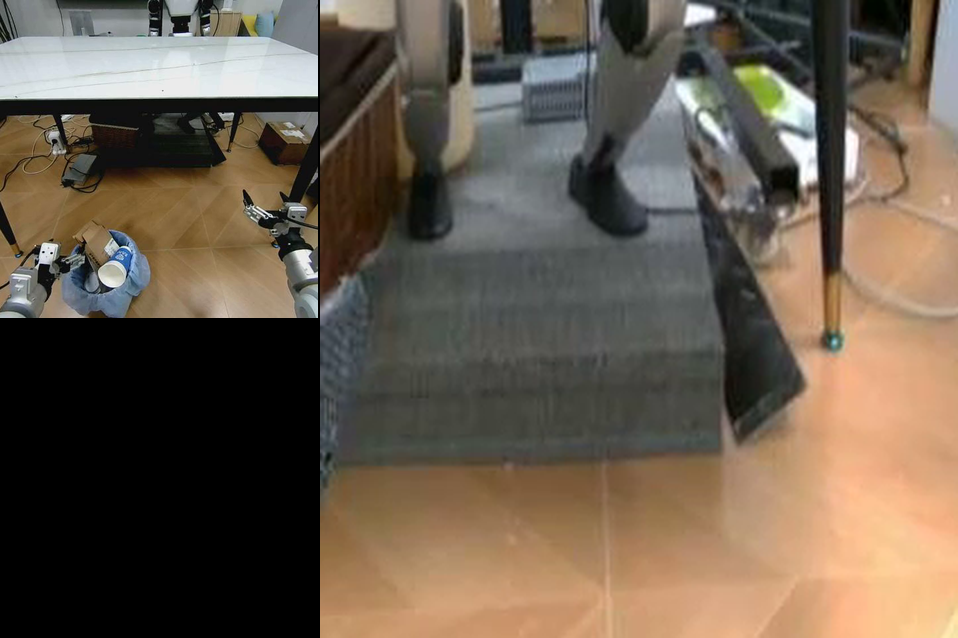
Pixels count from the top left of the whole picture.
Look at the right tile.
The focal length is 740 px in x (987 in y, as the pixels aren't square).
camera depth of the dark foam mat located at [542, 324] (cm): 91.5
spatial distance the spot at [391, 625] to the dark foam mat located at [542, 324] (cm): 31.9
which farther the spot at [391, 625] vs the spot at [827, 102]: spot at [827, 102]
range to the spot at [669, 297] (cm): 95.1
